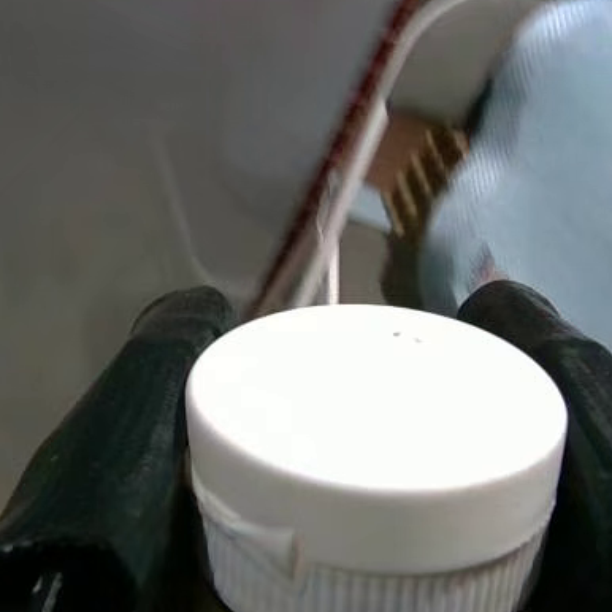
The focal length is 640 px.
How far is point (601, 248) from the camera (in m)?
0.67
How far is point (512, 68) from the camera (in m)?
0.71
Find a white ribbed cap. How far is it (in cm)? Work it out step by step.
Location: (376, 449)
Endpoints: (192, 482), (557, 482)
Span in pixels = 557 - 192 = 365 px
Real span: about 3.4 cm
Distance = focal length * real span / span in pixels = 640 * 3.4 / 365 = 6.0 cm
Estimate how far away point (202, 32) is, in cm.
28.7
